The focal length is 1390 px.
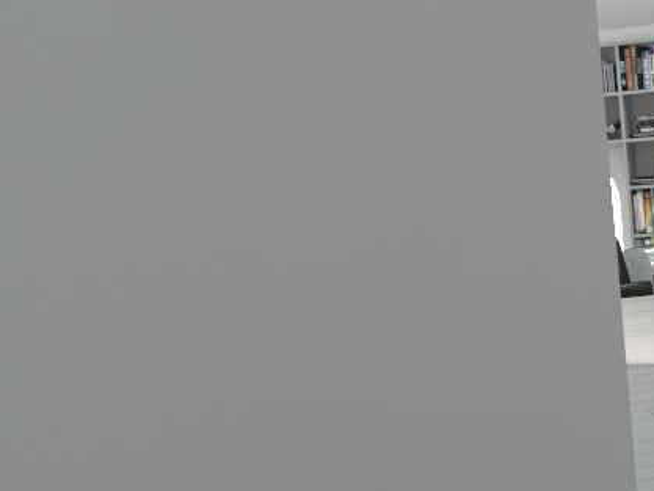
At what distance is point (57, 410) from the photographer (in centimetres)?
293

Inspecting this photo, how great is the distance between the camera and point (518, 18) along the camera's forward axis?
9.67 ft

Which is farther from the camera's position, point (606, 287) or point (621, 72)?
point (621, 72)

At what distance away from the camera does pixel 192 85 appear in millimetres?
2894

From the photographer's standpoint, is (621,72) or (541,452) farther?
(621,72)

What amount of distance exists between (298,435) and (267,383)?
0.13 m

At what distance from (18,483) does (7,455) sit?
65mm

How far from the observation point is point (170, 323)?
2936 mm

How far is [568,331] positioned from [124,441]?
985mm

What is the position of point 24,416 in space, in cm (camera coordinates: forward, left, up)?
(292, 63, -36)

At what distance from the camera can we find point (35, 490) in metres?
2.94

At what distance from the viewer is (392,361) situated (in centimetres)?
299

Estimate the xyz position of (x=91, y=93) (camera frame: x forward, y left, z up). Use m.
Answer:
(2.88, 0.48, 0.31)

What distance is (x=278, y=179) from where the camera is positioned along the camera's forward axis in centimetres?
293

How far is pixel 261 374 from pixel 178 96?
2.00ft

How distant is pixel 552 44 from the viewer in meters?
2.96

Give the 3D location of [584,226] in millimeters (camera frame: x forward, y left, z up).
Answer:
(3003, -559, 41)

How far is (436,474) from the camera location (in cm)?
302

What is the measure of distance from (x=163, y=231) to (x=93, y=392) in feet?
1.22

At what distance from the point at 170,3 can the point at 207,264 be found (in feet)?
1.78

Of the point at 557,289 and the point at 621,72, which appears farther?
the point at 621,72
